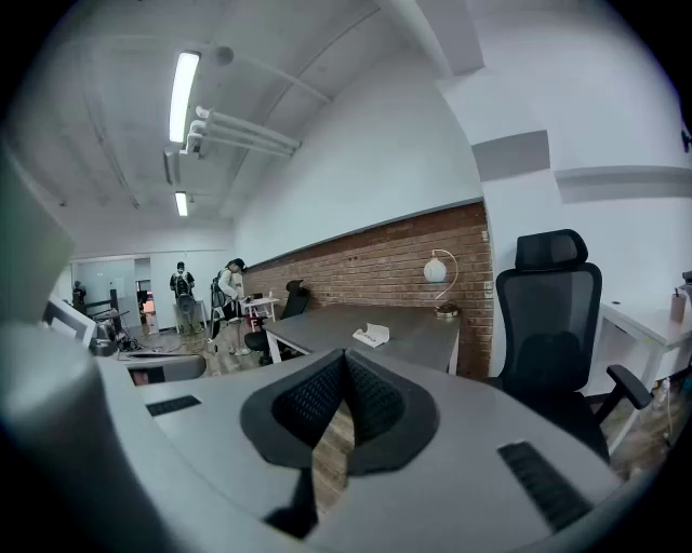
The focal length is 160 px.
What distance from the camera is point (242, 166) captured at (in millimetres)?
2296

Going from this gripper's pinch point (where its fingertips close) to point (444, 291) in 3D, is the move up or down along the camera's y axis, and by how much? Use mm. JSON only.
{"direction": "down", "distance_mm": 57}

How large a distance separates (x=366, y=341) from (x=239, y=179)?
3731 millimetres

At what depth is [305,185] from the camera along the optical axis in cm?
171.0

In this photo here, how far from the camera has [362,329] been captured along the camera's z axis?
2.932ft

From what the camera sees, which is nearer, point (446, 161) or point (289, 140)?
point (446, 161)

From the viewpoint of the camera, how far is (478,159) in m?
0.568

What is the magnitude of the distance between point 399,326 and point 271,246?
2316mm

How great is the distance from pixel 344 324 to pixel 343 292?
68.1 cm

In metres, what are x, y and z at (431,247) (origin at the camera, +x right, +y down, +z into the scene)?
(0.587, -0.192, 1.063)

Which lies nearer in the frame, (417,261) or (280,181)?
(417,261)

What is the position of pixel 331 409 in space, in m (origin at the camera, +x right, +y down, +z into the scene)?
(-0.011, 0.087, 0.088)

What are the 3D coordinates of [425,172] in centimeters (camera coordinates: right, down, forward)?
(49.4, -66.1, 88.7)

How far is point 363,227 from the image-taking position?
1.273m

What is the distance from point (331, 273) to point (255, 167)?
8.367 ft

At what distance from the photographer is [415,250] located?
114.1 cm

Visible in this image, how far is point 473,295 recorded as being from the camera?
0.906 meters

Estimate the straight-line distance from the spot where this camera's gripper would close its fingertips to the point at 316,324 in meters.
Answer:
1.045

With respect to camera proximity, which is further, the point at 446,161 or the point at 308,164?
the point at 308,164

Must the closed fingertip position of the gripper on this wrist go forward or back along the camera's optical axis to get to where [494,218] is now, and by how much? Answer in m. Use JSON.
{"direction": "forward", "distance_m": 0.536}

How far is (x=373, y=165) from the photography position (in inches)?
44.01

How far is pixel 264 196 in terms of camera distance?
2.543 m

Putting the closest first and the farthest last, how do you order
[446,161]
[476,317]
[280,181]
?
[446,161]
[476,317]
[280,181]

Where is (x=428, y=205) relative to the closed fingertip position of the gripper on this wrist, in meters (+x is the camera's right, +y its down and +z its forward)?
(0.510, -0.488, 0.808)

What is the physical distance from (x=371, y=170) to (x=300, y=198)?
39.99 inches

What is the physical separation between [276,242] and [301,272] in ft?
2.158

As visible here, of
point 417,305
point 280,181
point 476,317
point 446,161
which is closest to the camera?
point 446,161
